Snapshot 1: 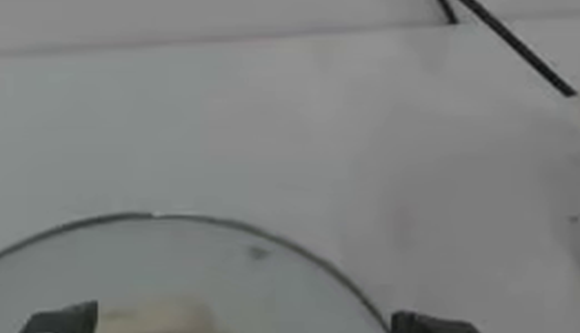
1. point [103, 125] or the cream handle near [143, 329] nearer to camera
the cream handle near [143, 329]
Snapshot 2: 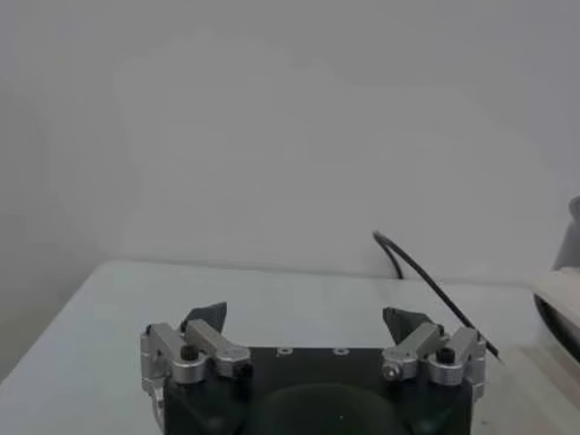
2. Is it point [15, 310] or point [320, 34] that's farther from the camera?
point [15, 310]
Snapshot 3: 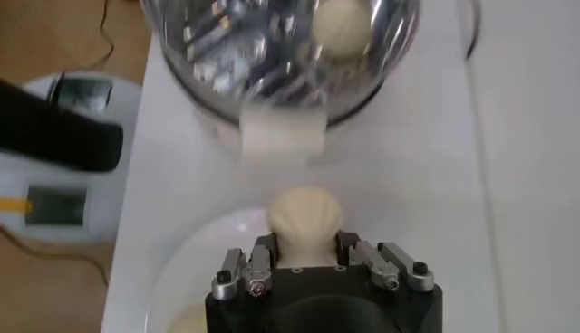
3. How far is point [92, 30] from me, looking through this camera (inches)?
~52.0 inches
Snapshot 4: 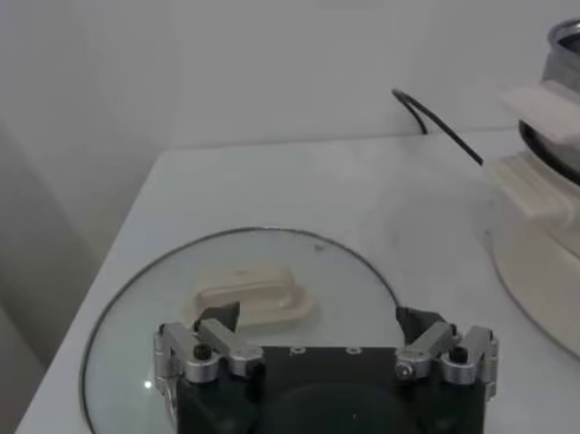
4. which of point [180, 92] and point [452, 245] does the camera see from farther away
point [180, 92]
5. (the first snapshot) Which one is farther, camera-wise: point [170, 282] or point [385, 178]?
point [385, 178]
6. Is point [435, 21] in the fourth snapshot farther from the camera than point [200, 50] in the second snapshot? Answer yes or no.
yes
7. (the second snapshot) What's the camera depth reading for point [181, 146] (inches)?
~20.0 inches
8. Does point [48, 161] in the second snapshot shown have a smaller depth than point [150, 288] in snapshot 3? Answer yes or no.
no
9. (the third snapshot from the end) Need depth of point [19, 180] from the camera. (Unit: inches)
~19.8 inches
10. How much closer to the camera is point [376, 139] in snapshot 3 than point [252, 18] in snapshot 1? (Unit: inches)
4.8 inches
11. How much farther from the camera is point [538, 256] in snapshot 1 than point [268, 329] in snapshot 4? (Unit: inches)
4.2 inches
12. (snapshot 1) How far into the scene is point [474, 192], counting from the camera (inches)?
~19.5 inches
